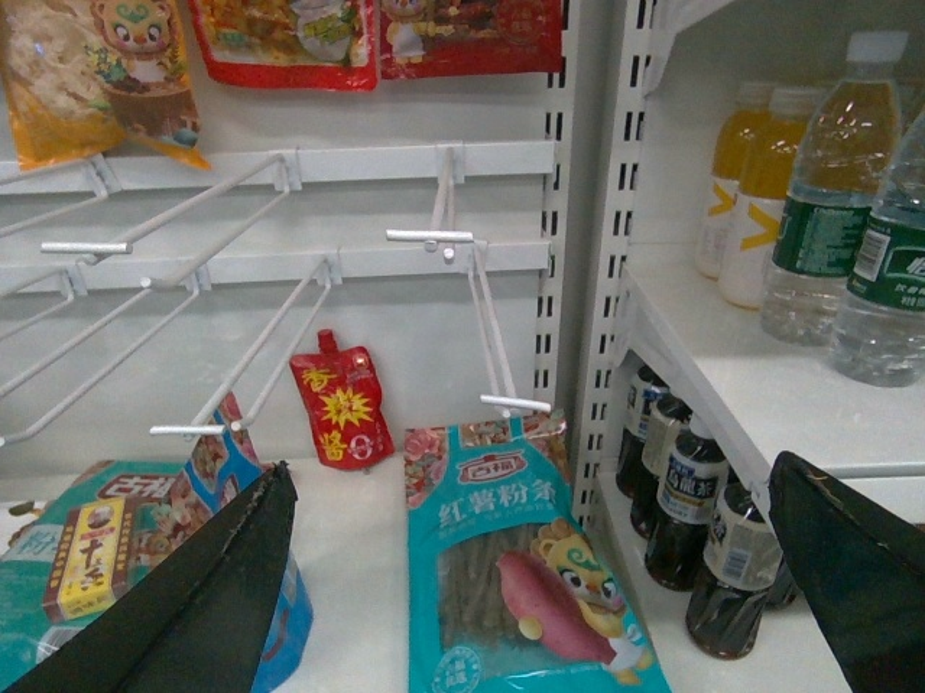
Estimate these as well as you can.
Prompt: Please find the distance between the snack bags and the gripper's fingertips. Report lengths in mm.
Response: about 446 mm

